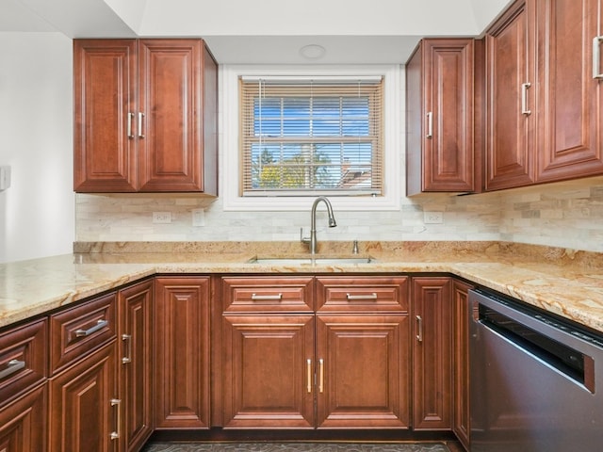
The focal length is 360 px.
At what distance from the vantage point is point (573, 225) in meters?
1.78

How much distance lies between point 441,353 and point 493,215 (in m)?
1.11

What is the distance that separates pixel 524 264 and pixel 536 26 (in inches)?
43.2

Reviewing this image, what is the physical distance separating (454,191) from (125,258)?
196 cm

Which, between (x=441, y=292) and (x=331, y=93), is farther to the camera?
(x=331, y=93)

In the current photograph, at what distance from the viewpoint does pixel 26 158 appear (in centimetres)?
223

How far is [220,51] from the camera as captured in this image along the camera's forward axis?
7.16ft

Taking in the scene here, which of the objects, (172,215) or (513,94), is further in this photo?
(172,215)

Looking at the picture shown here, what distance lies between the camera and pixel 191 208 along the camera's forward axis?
2.40m

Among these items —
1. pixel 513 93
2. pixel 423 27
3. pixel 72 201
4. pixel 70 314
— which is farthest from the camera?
pixel 72 201

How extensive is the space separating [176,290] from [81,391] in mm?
618

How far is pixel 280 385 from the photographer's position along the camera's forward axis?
5.91 feet

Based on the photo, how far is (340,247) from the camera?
238 cm

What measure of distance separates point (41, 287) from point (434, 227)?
2.15m

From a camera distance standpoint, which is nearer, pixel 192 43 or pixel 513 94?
pixel 513 94

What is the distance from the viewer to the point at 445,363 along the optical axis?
179 centimetres

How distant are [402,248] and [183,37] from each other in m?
1.84

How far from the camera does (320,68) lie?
2.41 meters

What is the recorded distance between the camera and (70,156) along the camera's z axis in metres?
2.29

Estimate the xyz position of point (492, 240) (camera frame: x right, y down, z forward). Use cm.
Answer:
(128, 10, 240)

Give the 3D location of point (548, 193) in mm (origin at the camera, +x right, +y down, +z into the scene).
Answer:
(1358, -178, 1971)

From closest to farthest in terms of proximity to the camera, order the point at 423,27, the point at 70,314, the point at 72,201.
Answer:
the point at 70,314 < the point at 423,27 < the point at 72,201

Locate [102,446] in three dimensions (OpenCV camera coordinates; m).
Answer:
(-0.75, 0.83, 1.36)
